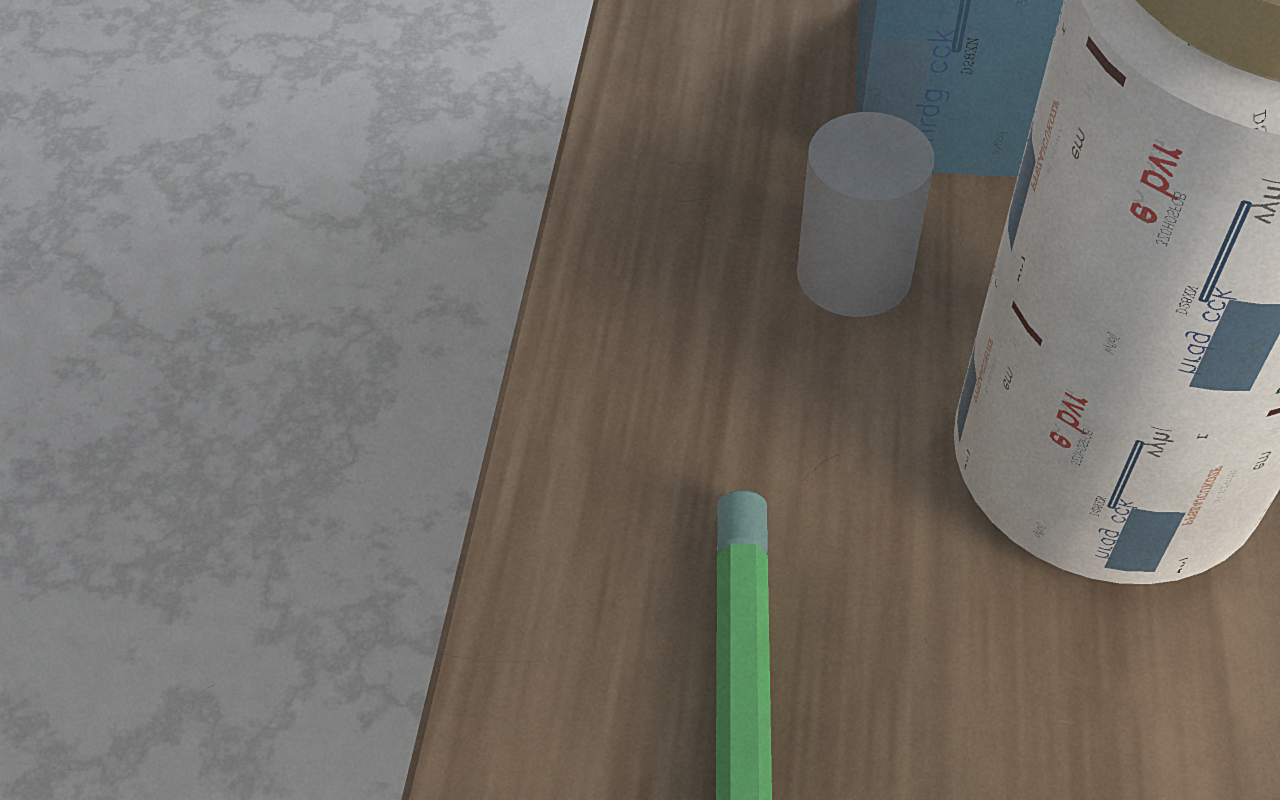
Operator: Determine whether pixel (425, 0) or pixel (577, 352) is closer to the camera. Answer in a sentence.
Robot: The closer one is pixel (577, 352).
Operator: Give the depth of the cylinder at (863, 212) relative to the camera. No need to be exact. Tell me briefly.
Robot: Somewhere near 32 centimetres.
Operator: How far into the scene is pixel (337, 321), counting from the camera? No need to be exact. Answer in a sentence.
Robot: I'd say 153 centimetres.
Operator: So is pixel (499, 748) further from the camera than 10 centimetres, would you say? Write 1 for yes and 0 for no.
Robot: 1
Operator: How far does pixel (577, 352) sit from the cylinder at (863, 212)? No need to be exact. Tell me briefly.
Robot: Somewhere around 8 centimetres.
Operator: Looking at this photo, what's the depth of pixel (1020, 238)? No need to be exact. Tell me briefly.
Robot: 26 centimetres or so.
